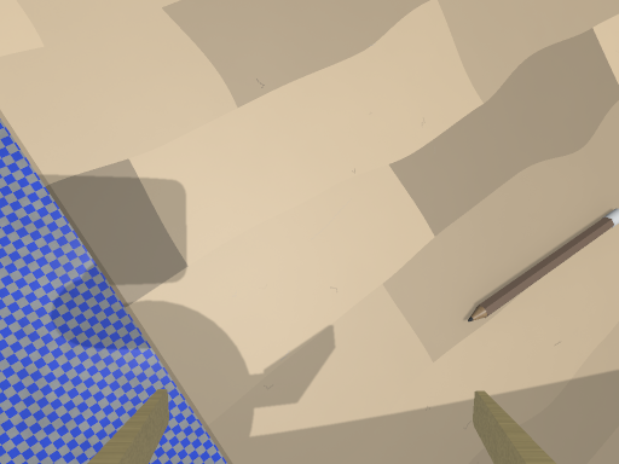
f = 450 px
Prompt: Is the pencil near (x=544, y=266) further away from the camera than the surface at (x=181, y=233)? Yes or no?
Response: yes

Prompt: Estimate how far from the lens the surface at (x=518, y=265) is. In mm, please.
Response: 272 mm

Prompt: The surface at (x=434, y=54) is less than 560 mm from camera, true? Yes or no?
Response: yes

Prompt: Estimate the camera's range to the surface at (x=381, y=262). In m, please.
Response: 0.241 m

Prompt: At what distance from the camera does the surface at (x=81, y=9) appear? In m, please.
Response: 0.199 m

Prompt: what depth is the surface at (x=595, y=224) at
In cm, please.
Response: 29.0 cm

